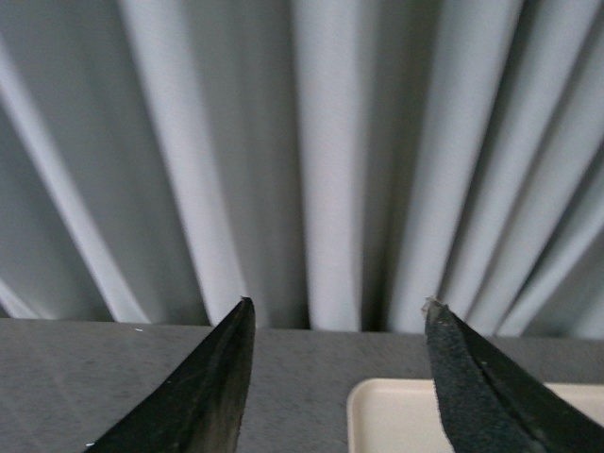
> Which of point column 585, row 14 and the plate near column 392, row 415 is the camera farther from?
the plate near column 392, row 415
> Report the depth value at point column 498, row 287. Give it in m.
0.392 metres
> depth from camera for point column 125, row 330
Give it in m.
0.479 metres
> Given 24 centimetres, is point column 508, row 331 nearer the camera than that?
no
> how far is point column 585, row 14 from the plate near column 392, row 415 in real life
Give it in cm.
36.8 centimetres
